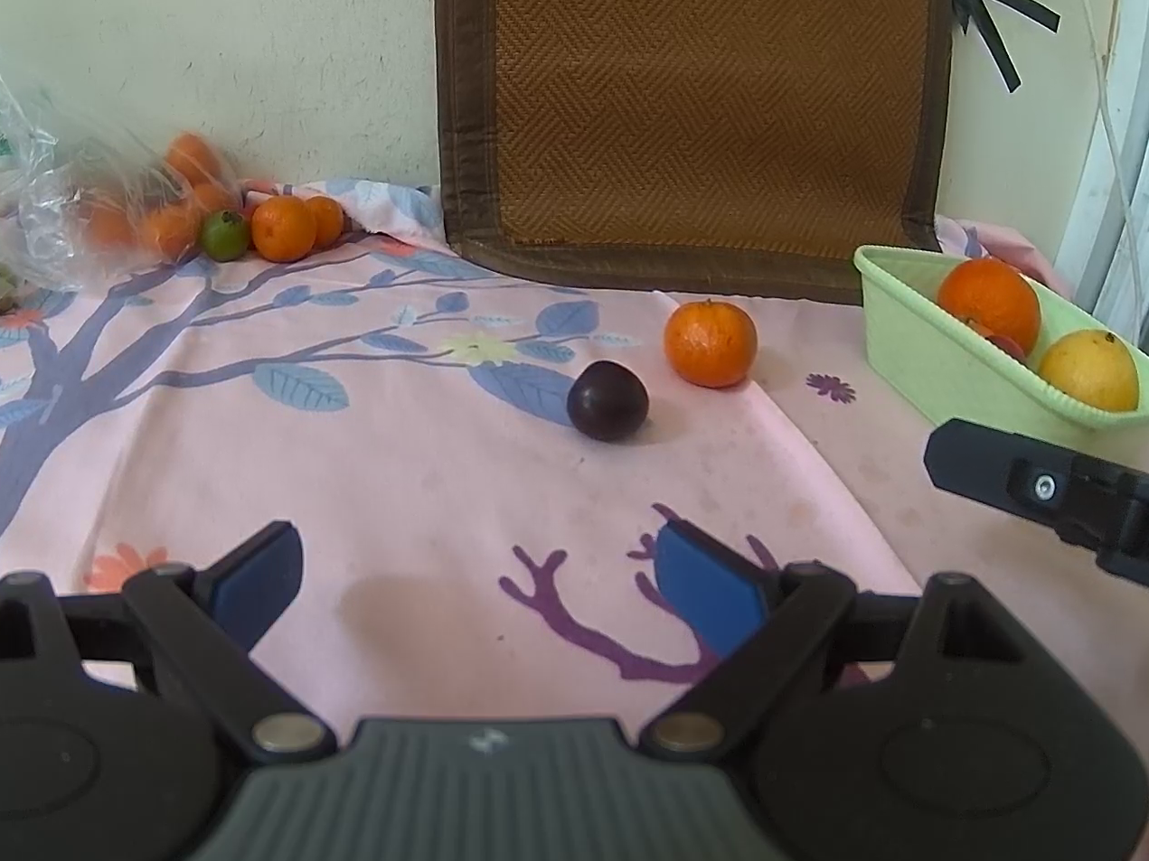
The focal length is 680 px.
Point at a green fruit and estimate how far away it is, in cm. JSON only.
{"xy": [227, 232], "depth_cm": 34.8}
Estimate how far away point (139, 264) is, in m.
0.33
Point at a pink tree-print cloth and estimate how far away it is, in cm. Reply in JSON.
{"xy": [378, 391], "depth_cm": 24.9}
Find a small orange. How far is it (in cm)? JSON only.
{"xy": [709, 342], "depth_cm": 26.0}
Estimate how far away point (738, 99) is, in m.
0.40
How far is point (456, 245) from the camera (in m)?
0.40
